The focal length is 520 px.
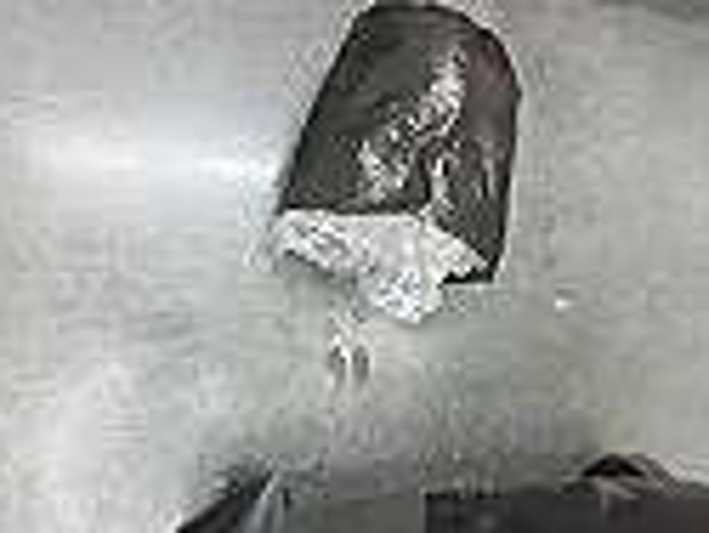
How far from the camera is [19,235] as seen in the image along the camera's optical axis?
64.3cm

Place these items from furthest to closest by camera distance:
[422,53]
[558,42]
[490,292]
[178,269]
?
[558,42], [490,292], [178,269], [422,53]

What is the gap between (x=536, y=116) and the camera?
96.3cm

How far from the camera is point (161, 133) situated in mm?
719

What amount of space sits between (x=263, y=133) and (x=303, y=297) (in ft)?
0.83

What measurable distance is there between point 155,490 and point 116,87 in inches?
21.33

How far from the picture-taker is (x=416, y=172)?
0.59 metres

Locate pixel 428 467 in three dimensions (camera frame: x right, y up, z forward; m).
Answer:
(0.111, -0.305, 0.779)

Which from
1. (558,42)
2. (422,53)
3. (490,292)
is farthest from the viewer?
(558,42)

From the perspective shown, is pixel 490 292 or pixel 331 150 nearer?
pixel 331 150

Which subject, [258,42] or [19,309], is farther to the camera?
[258,42]

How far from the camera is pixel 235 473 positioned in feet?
2.25

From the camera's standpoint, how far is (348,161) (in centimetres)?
61.2

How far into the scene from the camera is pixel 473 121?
24.14 inches

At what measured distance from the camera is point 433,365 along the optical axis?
0.81m

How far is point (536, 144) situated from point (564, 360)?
39.4 cm

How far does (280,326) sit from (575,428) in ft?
1.79

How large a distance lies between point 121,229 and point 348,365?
1.206 ft

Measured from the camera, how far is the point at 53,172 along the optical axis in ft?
2.19

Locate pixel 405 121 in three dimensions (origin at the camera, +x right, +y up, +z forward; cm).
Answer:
(5.9, 16.8, 59.6)

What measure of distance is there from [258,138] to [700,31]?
1.07m

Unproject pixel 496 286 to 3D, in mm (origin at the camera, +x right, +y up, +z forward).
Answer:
(240, -34, 873)

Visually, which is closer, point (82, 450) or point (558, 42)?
point (82, 450)
